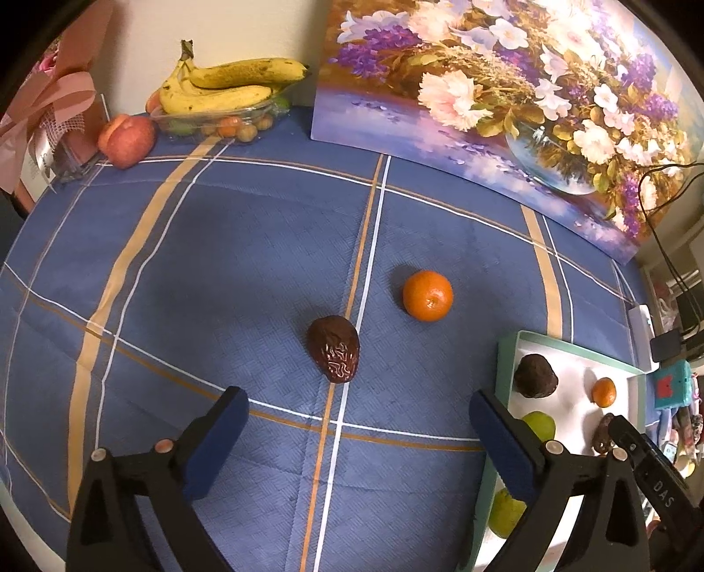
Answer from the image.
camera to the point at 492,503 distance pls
Around 13.8 cm.

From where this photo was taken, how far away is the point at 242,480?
Around 14.6 cm.

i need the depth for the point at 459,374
Looks like 19.8 cm.

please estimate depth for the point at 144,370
Around 15.9 cm.

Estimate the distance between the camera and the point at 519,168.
Approximately 26.1 cm.

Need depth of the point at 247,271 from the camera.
The point at 247,271 sits about 20.3 cm away.

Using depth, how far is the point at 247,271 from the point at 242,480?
I'd say 15.8 cm.

